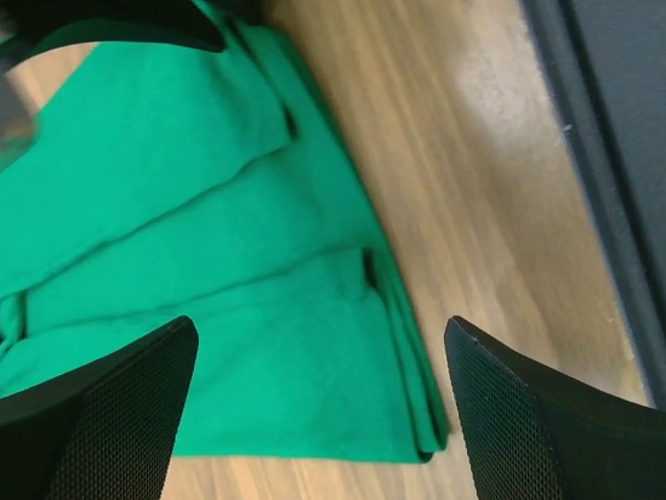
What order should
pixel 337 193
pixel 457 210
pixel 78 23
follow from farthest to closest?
pixel 337 193, pixel 457 210, pixel 78 23

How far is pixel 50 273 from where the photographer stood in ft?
1.168

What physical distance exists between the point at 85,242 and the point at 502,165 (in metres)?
0.279

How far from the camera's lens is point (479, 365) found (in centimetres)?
11.5

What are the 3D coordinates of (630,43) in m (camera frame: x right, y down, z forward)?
(0.091, -0.064, 0.146)

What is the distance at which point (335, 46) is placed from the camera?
0.669ft

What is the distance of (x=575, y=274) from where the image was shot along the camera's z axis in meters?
0.160

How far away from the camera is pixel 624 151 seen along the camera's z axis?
0.490 ft

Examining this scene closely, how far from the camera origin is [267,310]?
0.237 meters

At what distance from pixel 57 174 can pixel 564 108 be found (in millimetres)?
326

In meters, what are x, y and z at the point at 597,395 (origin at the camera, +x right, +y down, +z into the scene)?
(0.048, 0.026, 0.084)

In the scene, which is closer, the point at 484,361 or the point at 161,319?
the point at 484,361

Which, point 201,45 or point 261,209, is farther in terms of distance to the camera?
point 261,209

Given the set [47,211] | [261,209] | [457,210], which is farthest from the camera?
[47,211]

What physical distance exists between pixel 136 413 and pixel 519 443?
82 millimetres

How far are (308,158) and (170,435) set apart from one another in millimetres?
131

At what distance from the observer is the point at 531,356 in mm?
171

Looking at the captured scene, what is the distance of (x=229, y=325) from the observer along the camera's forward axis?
0.832 ft

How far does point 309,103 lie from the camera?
0.211 meters

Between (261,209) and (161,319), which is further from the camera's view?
(161,319)

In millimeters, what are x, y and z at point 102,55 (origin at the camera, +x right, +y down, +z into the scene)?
(-142, -119, 295)

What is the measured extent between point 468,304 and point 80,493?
141mm

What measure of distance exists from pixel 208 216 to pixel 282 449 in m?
0.128
